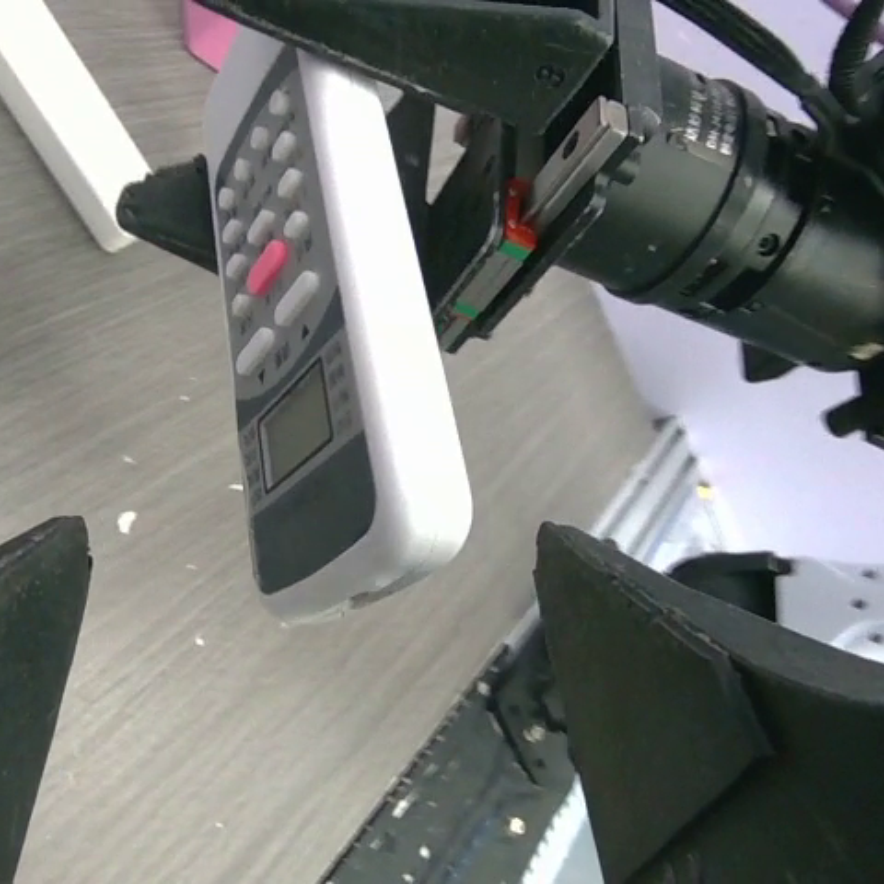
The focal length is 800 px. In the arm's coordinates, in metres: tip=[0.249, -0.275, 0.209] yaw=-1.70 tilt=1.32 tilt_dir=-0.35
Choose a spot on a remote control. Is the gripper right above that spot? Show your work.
Remote control: pixel (336, 334)
Spot straight below the gripper: (307, 541)
Offset right in the image ≈ -0.017 m, ignoring height (the point only appears right of the landing spot because of the viewpoint)
Offset up in the image ≈ 0.025 m
Image right, in the arm's axes = (cos(yaw), sin(yaw)) = (cos(-1.70), sin(-1.70)) = (-0.129, -0.992)
Image up, in the arm's axes = (-sin(yaw), cos(yaw)) = (0.992, -0.129)
Move = offset right × image right + offset up × image up = -0.017 × (-0.129, -0.992) + 0.025 × (0.992, -0.129) = (0.027, 0.014) m
Target = tip + move = (0.249, -0.275) + (0.027, 0.014) = (0.276, -0.261) m
Length of the move = √(0.027² + 0.014²) = 0.030 m
Lined up (within 0.02 m)? 0.030 ≥ 0.02, so no
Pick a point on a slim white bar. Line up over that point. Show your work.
Slim white bar: pixel (37, 111)
Spot straight below the gripper: (307, 541)
Offset right in the image ≈ -0.011 m
Offset up in the image ≈ 0.218 m
Image right, in the arm's axes = (cos(yaw), sin(yaw)) = (cos(-1.70), sin(-1.70)) = (-0.129, -0.992)
Image up, in the arm's axes = (-sin(yaw), cos(yaw)) = (0.992, -0.129)
Move = offset right × image right + offset up × image up = -0.011 × (-0.129, -0.992) + 0.218 × (0.992, -0.129) = (0.218, -0.017) m
Target = tip + move = (0.249, -0.275) + (0.218, -0.017) = (0.467, -0.292) m
Length of the move = √(0.218² + (-0.017)²) = 0.219 m
Lined up before moving (within 0.02 m)? 0.219 ≥ 0.02, so no
